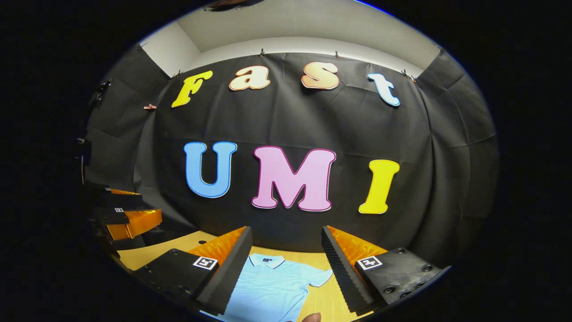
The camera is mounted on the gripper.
**What depth does the camera see the surface at x=369, y=195 at? Round it.**
59 cm

**What depth does the camera see the surface at x=169, y=118 at? Round it.**
64 cm

**What depth does the camera see the surface at x=231, y=174 at? Round it.**
63 cm

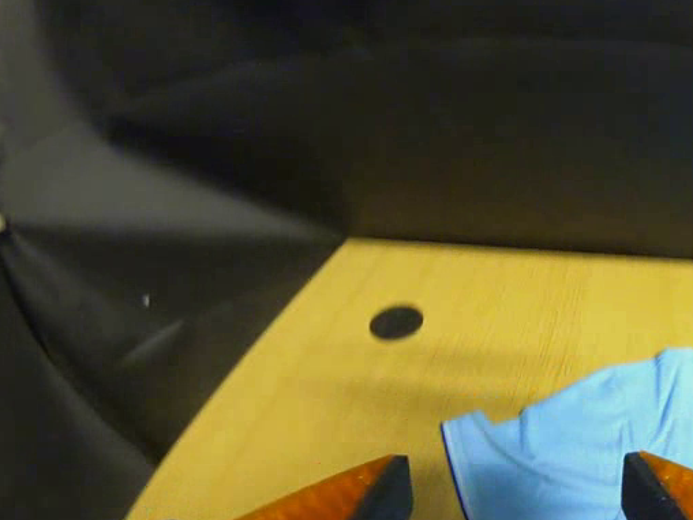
**What depth does the camera see the surface at x=205, y=124 at? Round it.**
41 cm

**What depth does the camera see the surface at x=235, y=507 at? Round it.**
30 cm

**What depth does the camera see the surface at x=152, y=314 at? Round it.**
57 cm

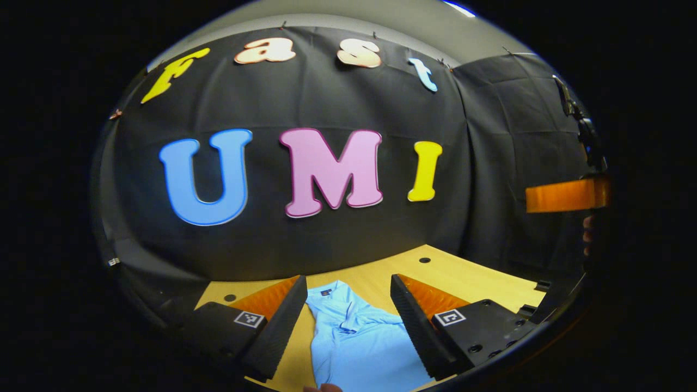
**What depth does the camera see the surface at x=319, y=127 at? Round it.**
48 cm

**What depth does the camera see the surface at x=212, y=259 at? Round it.**
44 cm

**What depth does the camera see the surface at x=238, y=128 at? Round it.**
39 cm

